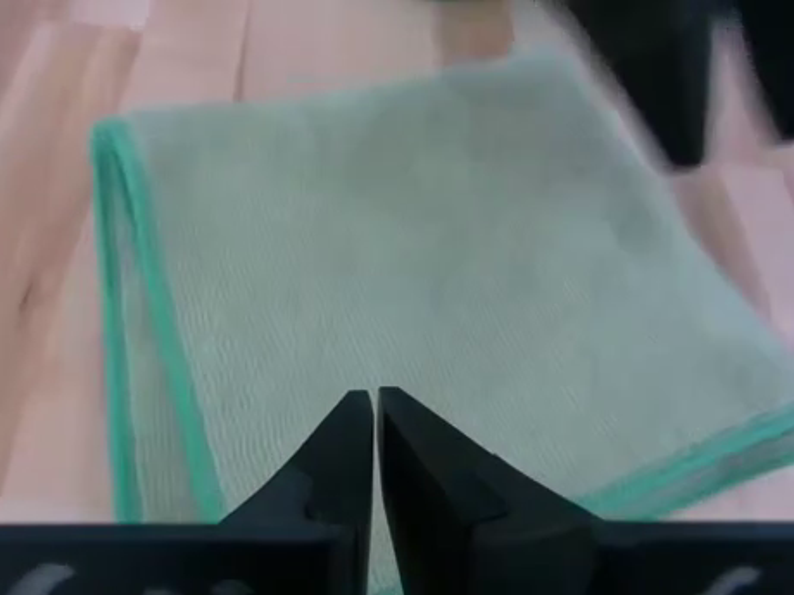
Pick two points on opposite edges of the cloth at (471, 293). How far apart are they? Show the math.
Actual span ≈ 23.4 cm
Endpoints: (102, 314), (724, 280)
Apparent span = √((724 - 102)² + (314 - 280)²) = 623 px
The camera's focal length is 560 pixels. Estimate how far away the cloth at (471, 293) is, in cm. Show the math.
Distance from the camera = focal length × actual span / apparent span = 560 × 23.4 / 623 = 21.0 cm
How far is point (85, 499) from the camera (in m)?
0.15
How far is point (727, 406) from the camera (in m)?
0.19
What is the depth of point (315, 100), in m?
0.24
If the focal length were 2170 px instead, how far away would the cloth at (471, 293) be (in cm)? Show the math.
Distance from the camera = focal length × actual span / apparent span = 2170 × 23.4 / 623 = 81.5 cm
